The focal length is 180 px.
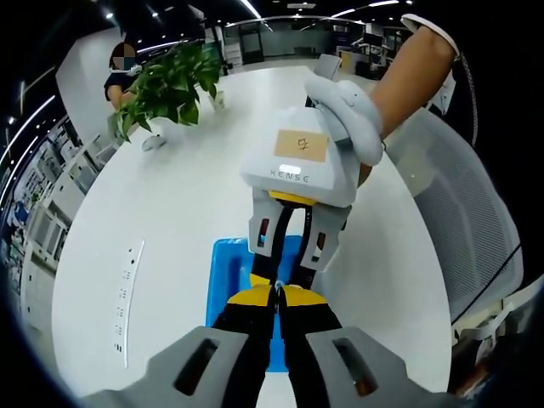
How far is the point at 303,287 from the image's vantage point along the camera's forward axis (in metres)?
0.15

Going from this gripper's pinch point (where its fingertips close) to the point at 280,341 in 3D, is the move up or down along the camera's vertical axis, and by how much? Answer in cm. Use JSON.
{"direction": "down", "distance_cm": 11.9}

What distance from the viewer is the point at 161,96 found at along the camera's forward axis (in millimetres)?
350

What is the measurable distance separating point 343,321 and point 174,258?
11.44 inches

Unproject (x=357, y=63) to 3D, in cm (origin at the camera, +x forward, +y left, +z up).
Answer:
(339.6, -224.2, 387.7)

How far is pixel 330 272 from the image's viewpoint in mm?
238

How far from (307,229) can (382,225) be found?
0.20 metres

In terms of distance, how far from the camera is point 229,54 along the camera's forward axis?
14.893 ft

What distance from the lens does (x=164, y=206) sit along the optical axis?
0.36m

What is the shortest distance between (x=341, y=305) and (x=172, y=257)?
28.9 centimetres

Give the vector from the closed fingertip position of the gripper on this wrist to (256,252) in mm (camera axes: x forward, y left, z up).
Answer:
(46, 22, 14)

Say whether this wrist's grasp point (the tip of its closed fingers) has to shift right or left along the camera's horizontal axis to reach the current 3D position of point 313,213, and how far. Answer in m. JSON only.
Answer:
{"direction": "right", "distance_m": 0.027}

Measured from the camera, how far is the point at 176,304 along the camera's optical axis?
0.728ft

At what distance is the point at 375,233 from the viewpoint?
26.5cm

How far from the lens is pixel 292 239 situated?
223 millimetres

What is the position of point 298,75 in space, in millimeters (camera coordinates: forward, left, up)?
(982, -156, 878)

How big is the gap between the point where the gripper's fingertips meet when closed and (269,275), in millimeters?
45

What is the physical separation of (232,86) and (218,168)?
2.896ft

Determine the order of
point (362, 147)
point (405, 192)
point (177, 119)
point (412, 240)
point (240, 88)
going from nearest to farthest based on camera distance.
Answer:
point (362, 147) → point (412, 240) → point (405, 192) → point (177, 119) → point (240, 88)

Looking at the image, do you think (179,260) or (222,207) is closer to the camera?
(179,260)

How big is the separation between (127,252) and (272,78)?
119.2 centimetres

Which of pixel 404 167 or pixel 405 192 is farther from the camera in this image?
pixel 404 167

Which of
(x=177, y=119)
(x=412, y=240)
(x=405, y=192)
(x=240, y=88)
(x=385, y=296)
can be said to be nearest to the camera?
(x=385, y=296)

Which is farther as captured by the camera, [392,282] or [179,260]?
[179,260]

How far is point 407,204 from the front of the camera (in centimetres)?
28.9

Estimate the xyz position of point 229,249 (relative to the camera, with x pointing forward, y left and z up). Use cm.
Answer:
(24.1, 6.4, -6.3)

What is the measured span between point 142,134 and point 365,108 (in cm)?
104.1
